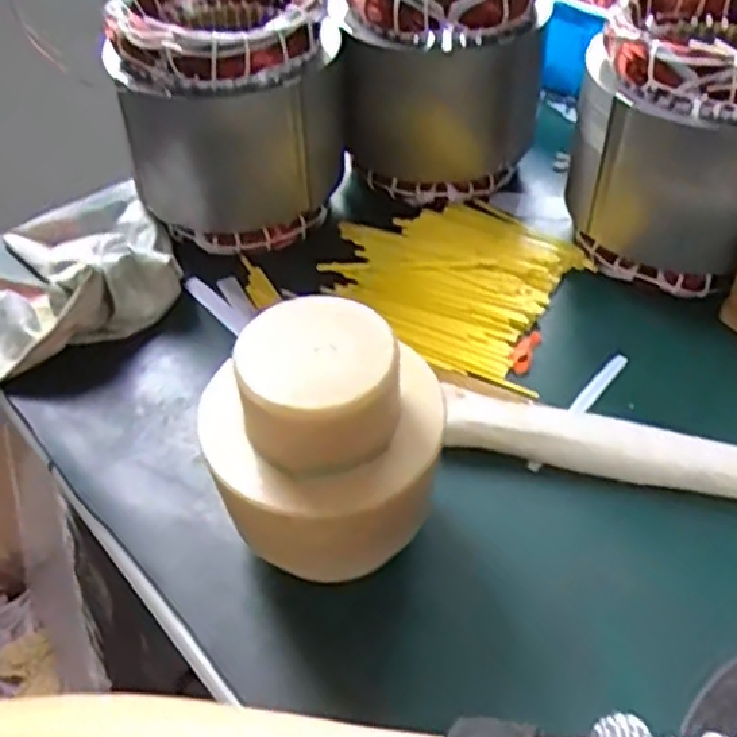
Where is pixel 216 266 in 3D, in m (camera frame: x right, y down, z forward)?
(-0.112, -0.075, 0.613)

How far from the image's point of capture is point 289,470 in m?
0.360

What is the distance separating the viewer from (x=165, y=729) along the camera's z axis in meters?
0.238

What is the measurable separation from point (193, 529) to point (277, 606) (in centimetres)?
6.1

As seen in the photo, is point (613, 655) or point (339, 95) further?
point (339, 95)

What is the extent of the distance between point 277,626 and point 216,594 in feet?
0.119

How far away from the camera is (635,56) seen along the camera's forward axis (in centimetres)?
49.0

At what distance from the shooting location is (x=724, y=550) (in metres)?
0.447

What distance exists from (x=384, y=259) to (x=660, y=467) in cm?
23.5

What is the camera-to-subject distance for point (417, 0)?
1.772ft

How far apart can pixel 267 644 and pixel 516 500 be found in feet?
0.510

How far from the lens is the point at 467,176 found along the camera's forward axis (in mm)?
633

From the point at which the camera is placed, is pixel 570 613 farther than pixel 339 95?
No

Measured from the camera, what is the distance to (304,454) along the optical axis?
35.4cm

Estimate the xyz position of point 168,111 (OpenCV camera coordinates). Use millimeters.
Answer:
(-131, -168, 542)

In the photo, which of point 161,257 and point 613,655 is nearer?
point 613,655

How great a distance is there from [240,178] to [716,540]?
37.6cm

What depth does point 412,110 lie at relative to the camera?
0.605 metres

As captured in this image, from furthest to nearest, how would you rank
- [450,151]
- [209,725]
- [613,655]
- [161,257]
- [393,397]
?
1. [450,151]
2. [161,257]
3. [613,655]
4. [393,397]
5. [209,725]

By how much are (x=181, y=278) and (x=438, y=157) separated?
0.691 ft

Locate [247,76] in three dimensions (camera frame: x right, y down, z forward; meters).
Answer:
(-0.076, -0.183, 0.520)

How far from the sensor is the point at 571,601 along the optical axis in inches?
18.01

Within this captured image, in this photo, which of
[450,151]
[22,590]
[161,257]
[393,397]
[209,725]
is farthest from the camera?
[22,590]
